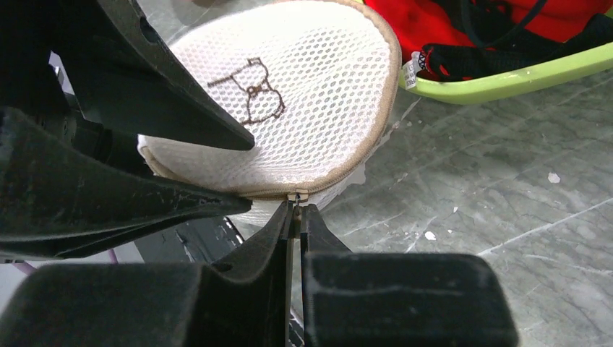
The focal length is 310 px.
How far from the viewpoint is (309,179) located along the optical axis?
0.470 ft

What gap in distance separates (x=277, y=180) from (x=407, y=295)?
11.7cm

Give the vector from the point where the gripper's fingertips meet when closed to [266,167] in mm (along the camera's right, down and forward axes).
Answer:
(-16, -21, 2)

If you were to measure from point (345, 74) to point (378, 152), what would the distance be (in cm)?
13.3

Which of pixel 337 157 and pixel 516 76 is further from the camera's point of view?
pixel 516 76

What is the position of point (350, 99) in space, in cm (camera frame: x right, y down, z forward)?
(1.9, -3.6, 15.6)

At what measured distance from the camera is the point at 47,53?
9.3 centimetres

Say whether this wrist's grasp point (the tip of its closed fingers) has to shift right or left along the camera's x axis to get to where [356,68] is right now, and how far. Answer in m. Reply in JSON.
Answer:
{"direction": "right", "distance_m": 0.029}

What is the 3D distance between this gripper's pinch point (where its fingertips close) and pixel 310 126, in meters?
0.04

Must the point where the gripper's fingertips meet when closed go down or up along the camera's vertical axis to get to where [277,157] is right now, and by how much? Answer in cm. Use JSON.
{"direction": "up", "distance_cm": 2.6}

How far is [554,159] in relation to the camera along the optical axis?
0.728ft

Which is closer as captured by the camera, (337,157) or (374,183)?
(337,157)

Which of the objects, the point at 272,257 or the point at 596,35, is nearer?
the point at 272,257

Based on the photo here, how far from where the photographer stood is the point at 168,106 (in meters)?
0.12

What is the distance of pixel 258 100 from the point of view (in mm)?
165

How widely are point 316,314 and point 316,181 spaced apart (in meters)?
0.11

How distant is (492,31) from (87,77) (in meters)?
0.25

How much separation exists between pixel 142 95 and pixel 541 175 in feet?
0.83

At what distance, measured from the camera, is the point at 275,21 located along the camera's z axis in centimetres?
17.5

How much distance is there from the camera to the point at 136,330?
0.097 feet

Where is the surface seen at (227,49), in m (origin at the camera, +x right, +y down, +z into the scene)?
(-0.047, -0.068, 0.174)

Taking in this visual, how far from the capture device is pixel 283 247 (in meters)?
0.09

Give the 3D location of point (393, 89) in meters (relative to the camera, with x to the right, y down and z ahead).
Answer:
(0.041, -0.042, 0.157)

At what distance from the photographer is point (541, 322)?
208mm

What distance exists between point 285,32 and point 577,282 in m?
0.24

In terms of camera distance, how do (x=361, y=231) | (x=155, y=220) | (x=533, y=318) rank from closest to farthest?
1. (x=155, y=220)
2. (x=533, y=318)
3. (x=361, y=231)

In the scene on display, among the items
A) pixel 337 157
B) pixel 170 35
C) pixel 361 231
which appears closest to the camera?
pixel 337 157
